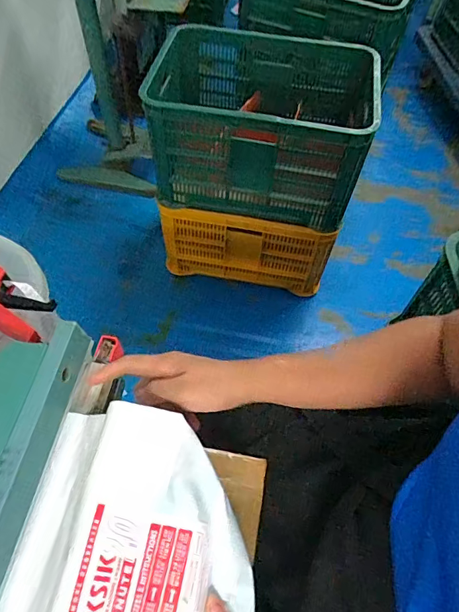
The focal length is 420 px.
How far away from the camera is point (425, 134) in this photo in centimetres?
172.2

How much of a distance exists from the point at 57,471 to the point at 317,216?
86.7 centimetres

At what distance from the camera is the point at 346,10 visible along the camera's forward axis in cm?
118.5

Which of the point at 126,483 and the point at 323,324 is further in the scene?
the point at 323,324

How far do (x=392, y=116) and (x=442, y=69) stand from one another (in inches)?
10.91

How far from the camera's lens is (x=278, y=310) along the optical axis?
1282mm

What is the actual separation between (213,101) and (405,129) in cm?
94.5

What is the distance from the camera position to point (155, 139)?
969 mm

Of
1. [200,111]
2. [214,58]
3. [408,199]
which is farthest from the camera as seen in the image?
[408,199]

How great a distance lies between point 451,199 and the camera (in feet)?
5.31

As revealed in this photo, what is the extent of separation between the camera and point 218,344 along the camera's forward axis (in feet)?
4.12

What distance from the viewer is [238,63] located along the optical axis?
1092 mm

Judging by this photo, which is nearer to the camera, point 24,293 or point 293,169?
point 24,293

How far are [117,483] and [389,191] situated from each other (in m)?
1.62

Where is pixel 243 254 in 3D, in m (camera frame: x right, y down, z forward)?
(0.041, -0.153, 1.226)

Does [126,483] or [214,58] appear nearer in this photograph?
[126,483]

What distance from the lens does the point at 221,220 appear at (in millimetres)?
1120

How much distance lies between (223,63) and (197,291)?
62.7 centimetres

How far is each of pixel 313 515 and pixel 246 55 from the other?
42.32 inches

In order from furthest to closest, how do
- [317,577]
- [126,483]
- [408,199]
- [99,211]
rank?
[408,199] > [99,211] > [317,577] > [126,483]

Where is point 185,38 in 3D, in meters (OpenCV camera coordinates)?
(-0.108, -0.660, 1.042)

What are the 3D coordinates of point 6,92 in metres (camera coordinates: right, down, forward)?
(-0.710, -0.679, 1.337)

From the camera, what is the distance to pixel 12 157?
4.815ft
